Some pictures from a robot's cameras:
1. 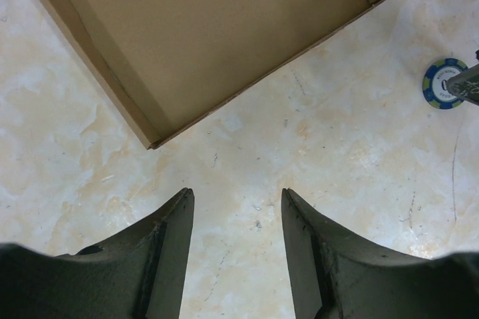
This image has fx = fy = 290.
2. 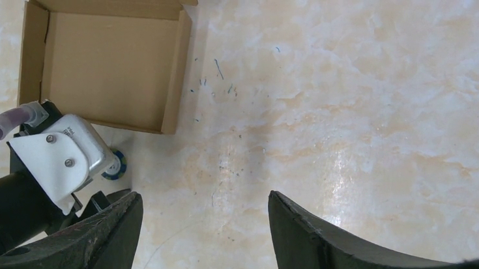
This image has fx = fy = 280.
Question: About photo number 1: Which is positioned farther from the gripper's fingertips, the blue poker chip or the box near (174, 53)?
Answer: The blue poker chip

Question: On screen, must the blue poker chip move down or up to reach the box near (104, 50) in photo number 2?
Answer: Up

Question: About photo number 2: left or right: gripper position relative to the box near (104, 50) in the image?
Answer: Right

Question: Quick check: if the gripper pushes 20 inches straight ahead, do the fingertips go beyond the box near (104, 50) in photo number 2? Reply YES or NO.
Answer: YES

